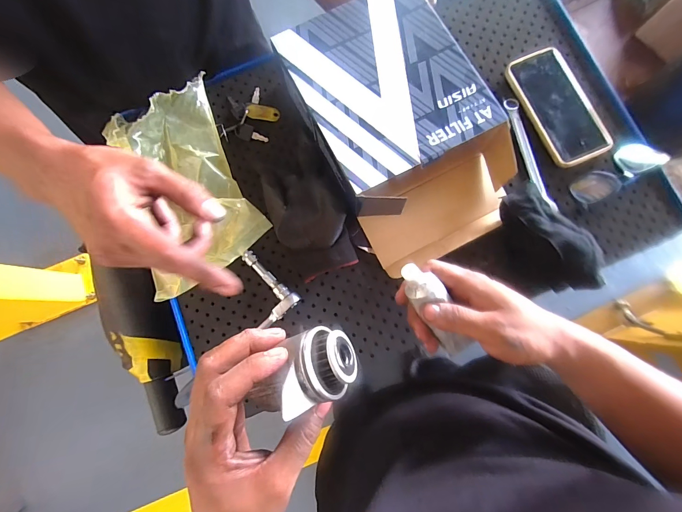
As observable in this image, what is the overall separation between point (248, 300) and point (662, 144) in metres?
0.77

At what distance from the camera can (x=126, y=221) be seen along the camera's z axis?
0.22m

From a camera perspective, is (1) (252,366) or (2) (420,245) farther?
(2) (420,245)

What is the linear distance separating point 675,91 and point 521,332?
586 millimetres

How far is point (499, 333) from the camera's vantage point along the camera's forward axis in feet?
0.88

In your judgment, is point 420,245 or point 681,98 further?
point 681,98

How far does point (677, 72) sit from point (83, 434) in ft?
7.58

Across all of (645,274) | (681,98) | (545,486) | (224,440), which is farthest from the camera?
(645,274)

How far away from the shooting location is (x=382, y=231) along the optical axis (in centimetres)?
42.4

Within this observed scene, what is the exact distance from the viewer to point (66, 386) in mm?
1491

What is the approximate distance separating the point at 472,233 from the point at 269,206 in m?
0.26

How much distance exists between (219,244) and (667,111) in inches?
30.08

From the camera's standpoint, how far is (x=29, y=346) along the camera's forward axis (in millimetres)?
1412

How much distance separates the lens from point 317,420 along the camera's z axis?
23.1cm

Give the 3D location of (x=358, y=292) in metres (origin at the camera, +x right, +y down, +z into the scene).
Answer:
(0.023, 0.046, 0.424)

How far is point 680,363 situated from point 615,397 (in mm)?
1070

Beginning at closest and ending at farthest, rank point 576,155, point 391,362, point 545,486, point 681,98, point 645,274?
point 545,486 → point 391,362 → point 576,155 → point 681,98 → point 645,274

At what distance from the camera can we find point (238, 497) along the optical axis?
7.96 inches

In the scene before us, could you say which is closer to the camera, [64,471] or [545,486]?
[545,486]

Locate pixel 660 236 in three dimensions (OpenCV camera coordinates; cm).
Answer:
(42.1, -2.7, 43.1)

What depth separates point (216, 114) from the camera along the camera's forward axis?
1.519 feet

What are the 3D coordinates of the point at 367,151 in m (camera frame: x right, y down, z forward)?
(0.029, -0.116, 0.363)

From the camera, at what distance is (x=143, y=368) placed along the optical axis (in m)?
0.44
